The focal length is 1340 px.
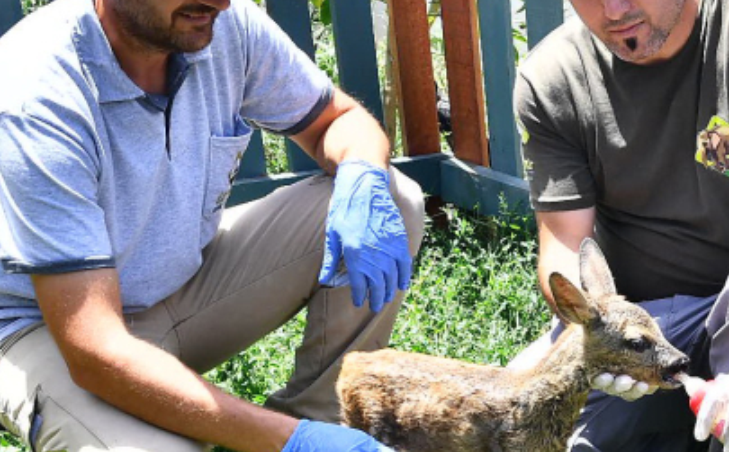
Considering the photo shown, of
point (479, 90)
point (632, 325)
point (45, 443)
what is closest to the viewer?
point (632, 325)

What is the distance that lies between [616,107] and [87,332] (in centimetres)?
175

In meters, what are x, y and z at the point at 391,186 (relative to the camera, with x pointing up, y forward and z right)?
(0.14, 4.62, 0.09)

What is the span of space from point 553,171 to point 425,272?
1.56m

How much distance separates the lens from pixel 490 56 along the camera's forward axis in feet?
20.1

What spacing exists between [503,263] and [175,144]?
2.11m

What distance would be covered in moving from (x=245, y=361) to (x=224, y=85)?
1.21 metres

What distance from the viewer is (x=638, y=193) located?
421 cm

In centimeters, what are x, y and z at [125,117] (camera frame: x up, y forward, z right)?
(33, 411, -73)

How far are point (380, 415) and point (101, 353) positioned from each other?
2.64ft

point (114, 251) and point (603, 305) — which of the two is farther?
point (114, 251)

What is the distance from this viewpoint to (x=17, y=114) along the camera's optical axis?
3.87 metres

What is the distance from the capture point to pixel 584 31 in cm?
430

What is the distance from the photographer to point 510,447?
3.68 m

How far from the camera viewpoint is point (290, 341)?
212 inches

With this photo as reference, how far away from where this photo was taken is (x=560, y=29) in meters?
4.43

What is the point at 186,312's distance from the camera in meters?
4.53

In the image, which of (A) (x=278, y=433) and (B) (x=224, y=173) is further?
(B) (x=224, y=173)

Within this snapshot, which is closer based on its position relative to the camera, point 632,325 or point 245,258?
point 632,325

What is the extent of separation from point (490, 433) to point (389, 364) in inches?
14.4

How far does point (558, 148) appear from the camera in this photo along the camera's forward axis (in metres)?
4.31

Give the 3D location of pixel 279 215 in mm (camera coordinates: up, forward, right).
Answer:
(38, 4706, -295)

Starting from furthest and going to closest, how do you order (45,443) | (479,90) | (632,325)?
(479,90) → (45,443) → (632,325)
